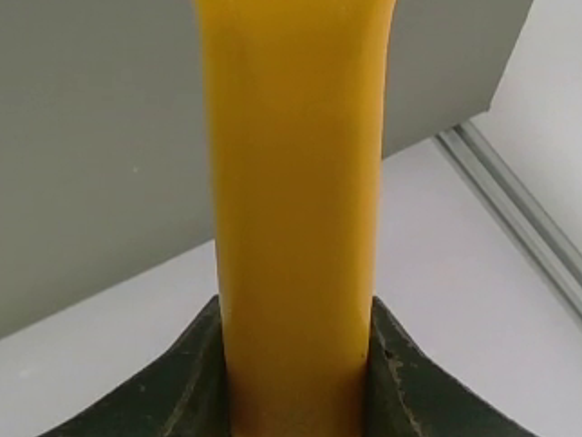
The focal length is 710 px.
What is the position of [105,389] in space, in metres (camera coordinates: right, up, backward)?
(-0.144, -0.133, -0.557)

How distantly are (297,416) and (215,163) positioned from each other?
0.140ft

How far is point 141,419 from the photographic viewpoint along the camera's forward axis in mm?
83

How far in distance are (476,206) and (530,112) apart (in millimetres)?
103

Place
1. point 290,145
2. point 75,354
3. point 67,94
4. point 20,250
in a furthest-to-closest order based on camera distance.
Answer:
point 75,354 > point 20,250 > point 67,94 > point 290,145

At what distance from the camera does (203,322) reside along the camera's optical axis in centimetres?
12.2

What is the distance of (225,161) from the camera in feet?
0.32

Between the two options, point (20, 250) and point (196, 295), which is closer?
point (20, 250)

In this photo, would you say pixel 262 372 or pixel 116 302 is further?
pixel 116 302

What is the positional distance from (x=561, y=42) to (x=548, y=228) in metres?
0.18

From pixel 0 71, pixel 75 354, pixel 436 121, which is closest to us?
pixel 0 71

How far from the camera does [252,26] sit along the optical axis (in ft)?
0.28

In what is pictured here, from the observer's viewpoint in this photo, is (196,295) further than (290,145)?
Yes

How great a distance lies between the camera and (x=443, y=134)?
67.3 cm

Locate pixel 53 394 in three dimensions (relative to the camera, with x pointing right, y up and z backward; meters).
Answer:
(-0.184, -0.136, -0.554)

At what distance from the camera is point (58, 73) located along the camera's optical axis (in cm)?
35.0

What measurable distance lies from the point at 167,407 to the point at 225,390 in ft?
0.06

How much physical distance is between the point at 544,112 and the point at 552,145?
0.03 metres

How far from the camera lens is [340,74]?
89 millimetres

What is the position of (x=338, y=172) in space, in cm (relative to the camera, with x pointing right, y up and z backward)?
(0.6, 0.6, -9.5)

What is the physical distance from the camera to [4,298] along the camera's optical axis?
0.49 m

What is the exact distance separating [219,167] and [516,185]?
591 mm

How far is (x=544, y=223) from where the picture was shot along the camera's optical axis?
628 mm
